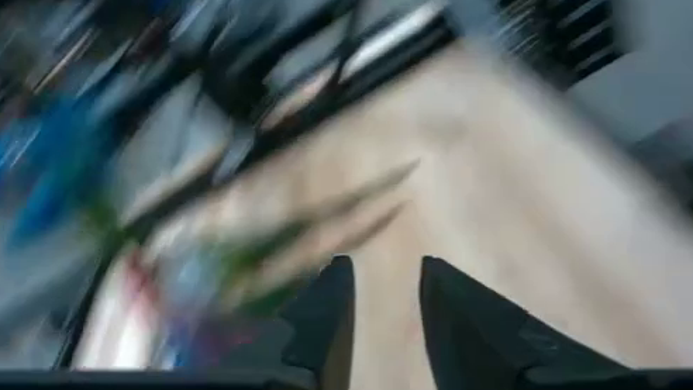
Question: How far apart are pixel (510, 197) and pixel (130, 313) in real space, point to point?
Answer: around 54.6 centimetres

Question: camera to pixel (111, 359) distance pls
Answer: around 60.3 centimetres

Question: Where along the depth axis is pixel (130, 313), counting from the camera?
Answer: around 65.7 centimetres

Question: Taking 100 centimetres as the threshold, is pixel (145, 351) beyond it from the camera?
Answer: no

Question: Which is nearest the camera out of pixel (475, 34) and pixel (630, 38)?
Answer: pixel (475, 34)

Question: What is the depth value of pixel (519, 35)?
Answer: around 70.1 centimetres

